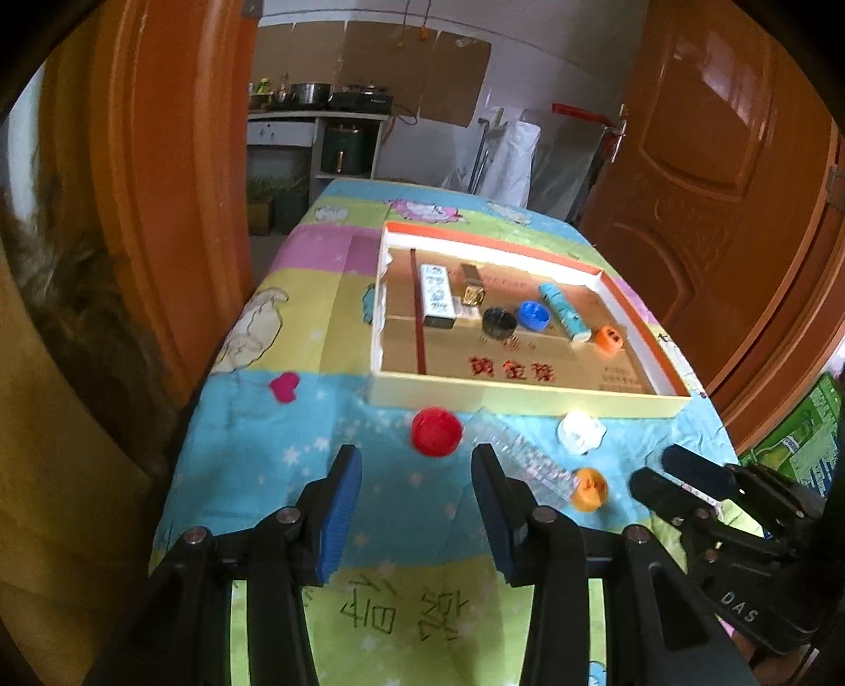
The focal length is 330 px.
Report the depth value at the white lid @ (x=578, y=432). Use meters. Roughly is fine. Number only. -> 0.22
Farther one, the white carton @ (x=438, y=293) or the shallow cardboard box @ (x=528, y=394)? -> white carton
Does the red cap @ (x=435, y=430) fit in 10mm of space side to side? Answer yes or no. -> No
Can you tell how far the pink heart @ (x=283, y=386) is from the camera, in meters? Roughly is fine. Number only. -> 0.20
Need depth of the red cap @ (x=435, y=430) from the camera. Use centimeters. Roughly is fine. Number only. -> 19
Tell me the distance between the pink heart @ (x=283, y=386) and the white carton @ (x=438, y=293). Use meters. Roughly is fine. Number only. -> 0.15
